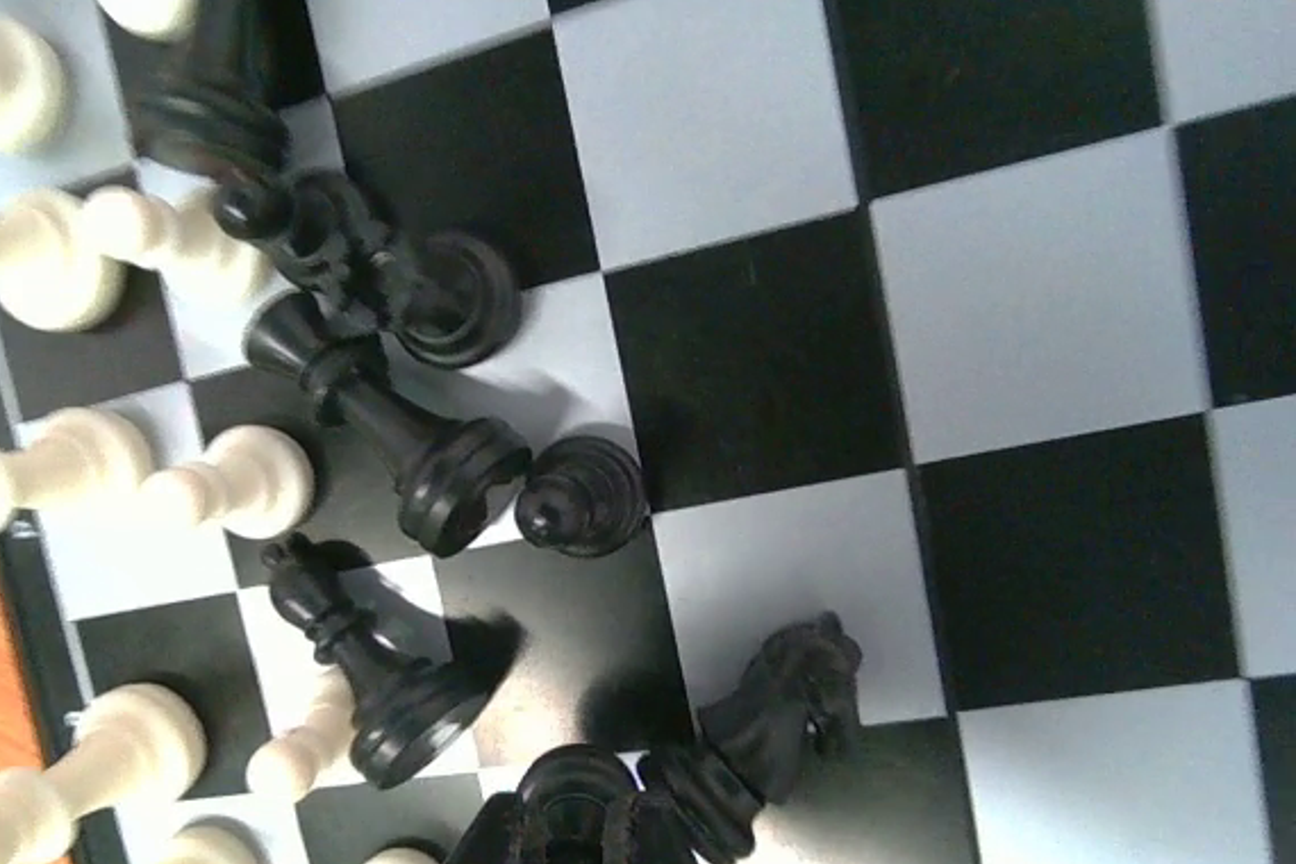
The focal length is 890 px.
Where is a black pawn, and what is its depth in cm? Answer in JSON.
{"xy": [414, 701], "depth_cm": 11.4}
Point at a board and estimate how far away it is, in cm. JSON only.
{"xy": [915, 269], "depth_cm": 10.4}
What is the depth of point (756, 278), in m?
0.11
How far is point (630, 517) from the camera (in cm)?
11.2
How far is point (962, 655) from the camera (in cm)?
10.9
